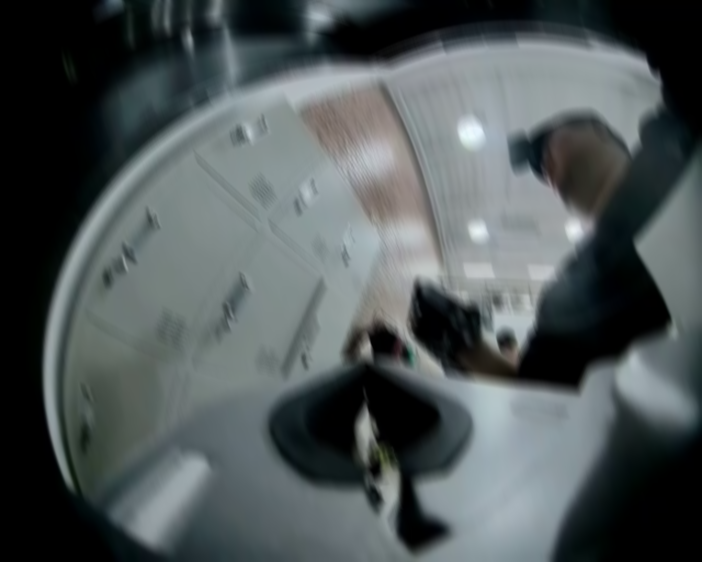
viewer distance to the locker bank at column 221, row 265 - 35.5cm.
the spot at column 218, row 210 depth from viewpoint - 33.7cm.
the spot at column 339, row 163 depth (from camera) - 123.9cm.
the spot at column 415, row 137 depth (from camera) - 284.2cm.
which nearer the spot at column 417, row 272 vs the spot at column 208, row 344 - The spot at column 208, row 344.
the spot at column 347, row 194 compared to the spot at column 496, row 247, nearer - The spot at column 347, row 194.
